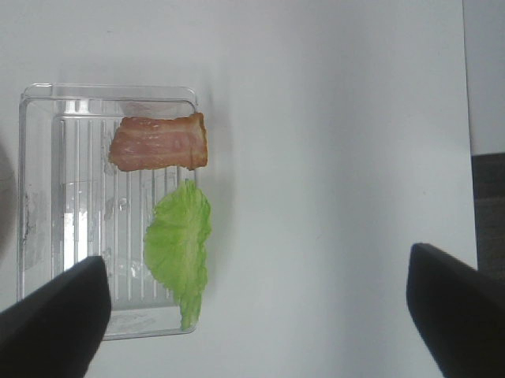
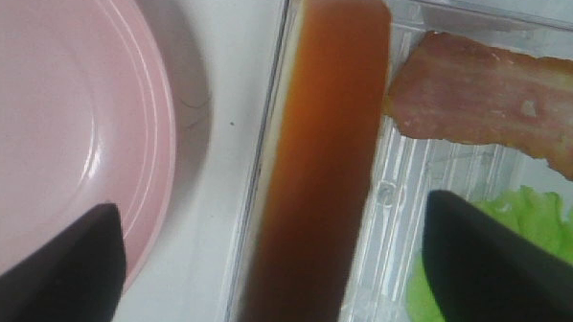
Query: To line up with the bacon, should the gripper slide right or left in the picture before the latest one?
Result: Left.
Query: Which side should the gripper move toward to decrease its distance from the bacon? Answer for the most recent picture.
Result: Right.
